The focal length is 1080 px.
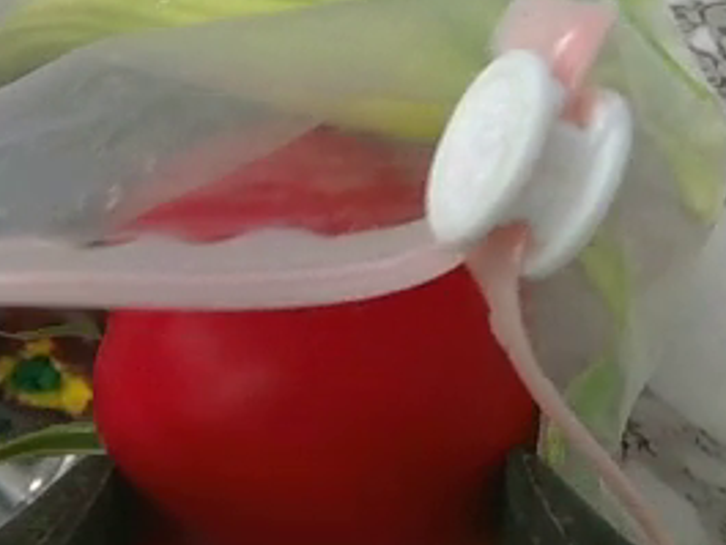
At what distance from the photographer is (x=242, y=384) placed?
127mm

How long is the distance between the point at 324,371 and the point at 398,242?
0.018 metres

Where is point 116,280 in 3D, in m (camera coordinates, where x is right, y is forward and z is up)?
(-0.028, 0.124, -0.001)

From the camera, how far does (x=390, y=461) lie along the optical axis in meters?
0.131

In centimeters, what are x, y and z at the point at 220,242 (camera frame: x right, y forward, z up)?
(-1.7, 13.1, 0.4)

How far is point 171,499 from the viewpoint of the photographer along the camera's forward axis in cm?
13.3

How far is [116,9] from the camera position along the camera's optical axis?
0.566 feet

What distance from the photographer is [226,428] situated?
127mm

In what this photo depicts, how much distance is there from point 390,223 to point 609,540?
4.6 centimetres

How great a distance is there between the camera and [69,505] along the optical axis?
122mm

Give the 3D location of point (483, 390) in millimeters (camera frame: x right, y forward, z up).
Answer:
(15, 135, -15)

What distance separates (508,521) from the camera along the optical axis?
13.8 cm

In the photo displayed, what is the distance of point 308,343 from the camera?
0.127m

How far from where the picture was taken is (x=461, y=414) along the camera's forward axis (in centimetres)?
13.4

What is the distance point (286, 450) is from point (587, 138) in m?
0.050
